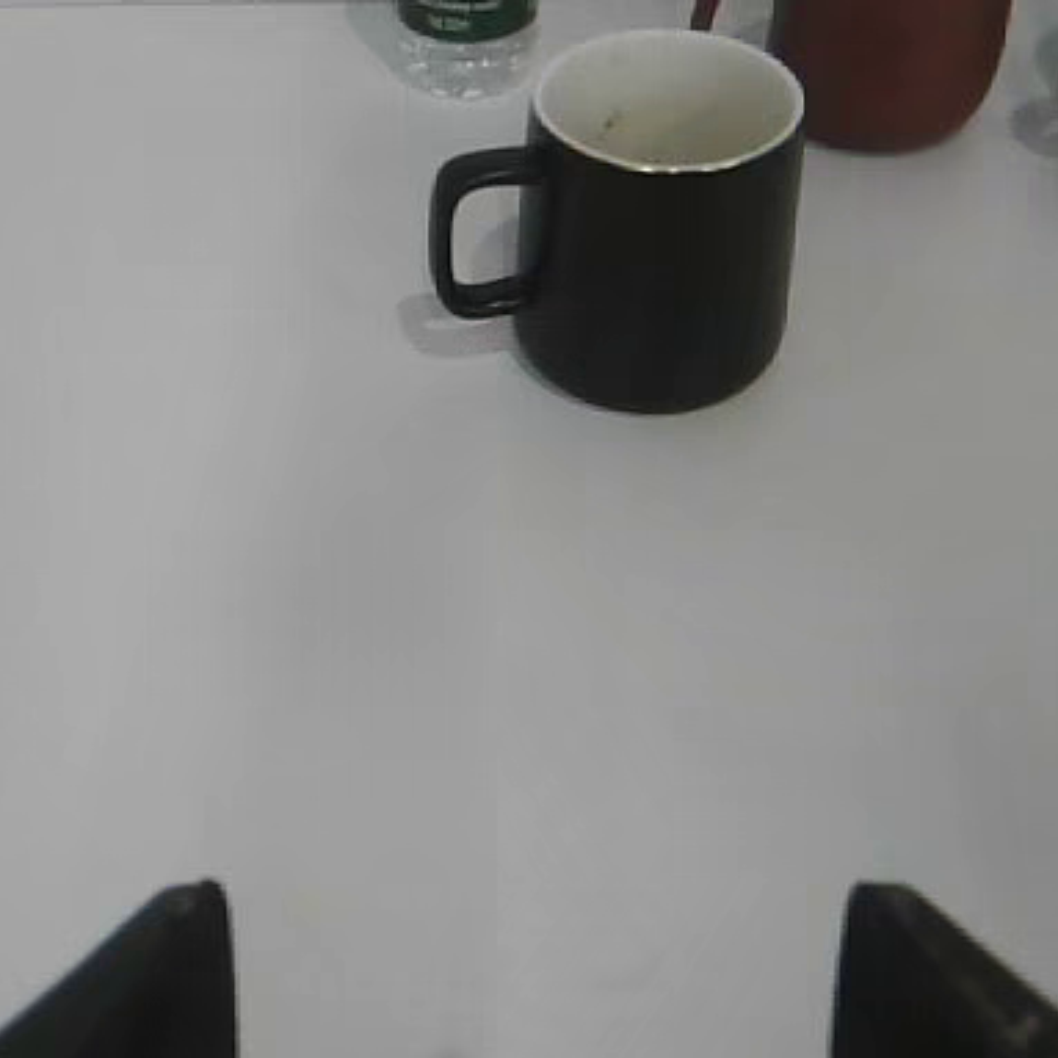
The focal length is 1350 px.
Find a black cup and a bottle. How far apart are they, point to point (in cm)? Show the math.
Black cup: at (653, 172), depth ≈ 37.6 cm
Bottle: at (462, 48), depth ≈ 55.7 cm
Difference in the image plane ≈ 12.3 cm
Depth difference = 55.7 - 37.6 = 18.1 cm
Distance = sqrt(difference in the image plane^2 + depth difference^2) = sqrt(12.3^2 + 18.1^2) = 21.9 cm
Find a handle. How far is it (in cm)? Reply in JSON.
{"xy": [506, 167], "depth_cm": 40.2}
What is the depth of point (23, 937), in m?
0.318
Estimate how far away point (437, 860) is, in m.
0.330
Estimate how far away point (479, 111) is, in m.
0.570
